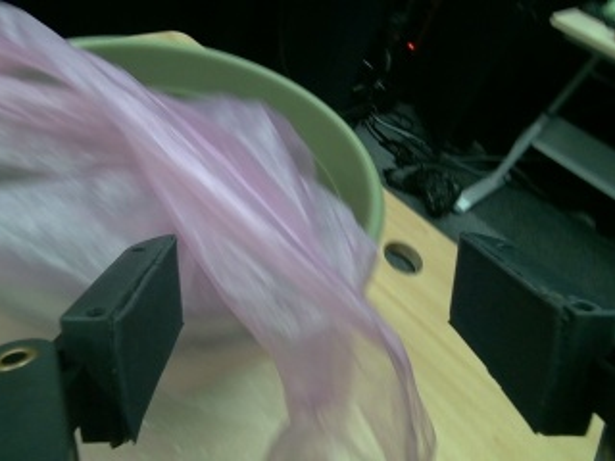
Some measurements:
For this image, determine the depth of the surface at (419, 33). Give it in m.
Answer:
~1.916 m
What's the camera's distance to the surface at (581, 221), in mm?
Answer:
~1949 mm
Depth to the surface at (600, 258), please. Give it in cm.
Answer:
~180.2 cm
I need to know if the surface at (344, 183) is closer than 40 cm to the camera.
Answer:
yes
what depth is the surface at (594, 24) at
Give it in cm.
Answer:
~131.8 cm
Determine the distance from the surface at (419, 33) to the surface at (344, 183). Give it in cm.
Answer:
~193.1 cm
